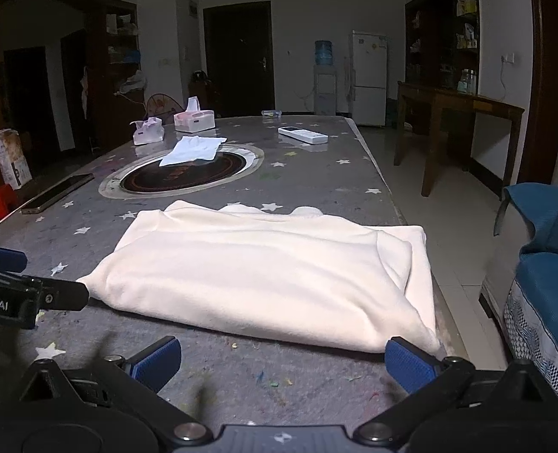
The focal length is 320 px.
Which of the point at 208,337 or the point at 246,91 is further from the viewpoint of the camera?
the point at 246,91

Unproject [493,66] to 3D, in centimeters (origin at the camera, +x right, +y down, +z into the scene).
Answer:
(173.0, -138.5, 190.7)

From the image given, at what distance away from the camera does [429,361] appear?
93 millimetres

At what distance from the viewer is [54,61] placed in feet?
11.305

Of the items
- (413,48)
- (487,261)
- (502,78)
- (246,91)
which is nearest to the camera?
(487,261)

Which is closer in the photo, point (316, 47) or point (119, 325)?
point (119, 325)

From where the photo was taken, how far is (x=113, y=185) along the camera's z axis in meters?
0.505

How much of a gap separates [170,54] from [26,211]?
4002mm

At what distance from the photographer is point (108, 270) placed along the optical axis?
0.216 m

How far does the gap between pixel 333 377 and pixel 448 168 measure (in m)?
3.051

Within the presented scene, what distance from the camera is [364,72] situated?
12.782 feet

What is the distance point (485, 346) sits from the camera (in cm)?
89.3

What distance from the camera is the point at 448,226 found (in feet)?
5.593

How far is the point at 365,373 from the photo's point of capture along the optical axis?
0.541ft

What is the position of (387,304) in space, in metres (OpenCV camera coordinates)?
(0.063, 0.044, 0.171)

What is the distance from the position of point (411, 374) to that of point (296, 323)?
8.8cm

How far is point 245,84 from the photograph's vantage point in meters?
4.510

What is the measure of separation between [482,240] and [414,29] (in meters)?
3.675

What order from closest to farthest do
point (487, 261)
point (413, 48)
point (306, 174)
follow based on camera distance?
1. point (306, 174)
2. point (487, 261)
3. point (413, 48)

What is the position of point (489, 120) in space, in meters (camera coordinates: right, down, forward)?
(1.753, -0.954, 2.128)

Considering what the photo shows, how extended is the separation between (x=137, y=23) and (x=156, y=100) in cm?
123.0

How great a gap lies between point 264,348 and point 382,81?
4.538 meters

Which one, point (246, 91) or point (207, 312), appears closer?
point (207, 312)
